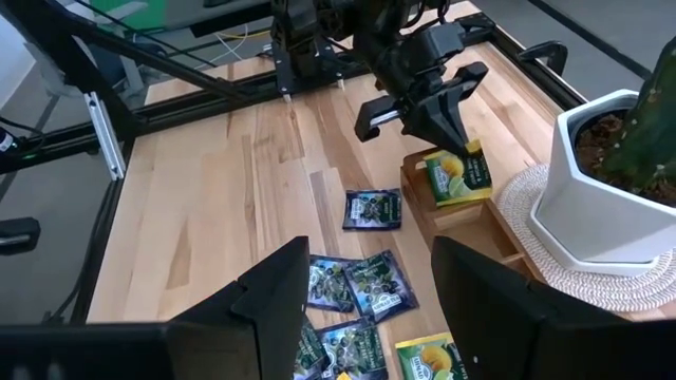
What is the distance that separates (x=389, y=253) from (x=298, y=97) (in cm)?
38.1

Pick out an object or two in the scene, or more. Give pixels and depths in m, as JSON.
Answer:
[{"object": "yellow-green tea sachet", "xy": [455, 175], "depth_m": 0.408}]

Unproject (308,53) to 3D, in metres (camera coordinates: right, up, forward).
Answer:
(-0.067, 0.255, 0.624)

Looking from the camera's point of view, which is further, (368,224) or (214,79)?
(214,79)

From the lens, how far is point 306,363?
34.9 centimetres

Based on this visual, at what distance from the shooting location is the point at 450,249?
0.302ft

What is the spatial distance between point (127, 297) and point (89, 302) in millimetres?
53

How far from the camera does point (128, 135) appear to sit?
65.2cm

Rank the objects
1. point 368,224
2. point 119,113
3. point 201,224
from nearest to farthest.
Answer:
point 368,224
point 201,224
point 119,113

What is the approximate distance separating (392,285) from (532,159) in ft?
0.887

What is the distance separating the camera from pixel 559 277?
0.362 metres

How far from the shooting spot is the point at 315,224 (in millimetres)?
465

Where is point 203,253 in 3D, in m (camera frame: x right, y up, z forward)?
(-0.194, -0.084, 0.463)

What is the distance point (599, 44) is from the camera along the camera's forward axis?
6.720ft

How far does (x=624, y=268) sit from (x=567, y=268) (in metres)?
0.049

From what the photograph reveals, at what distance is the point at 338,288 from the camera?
1.307 feet

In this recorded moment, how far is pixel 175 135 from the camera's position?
64.4 centimetres

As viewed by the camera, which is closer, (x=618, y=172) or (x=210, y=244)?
(x=618, y=172)
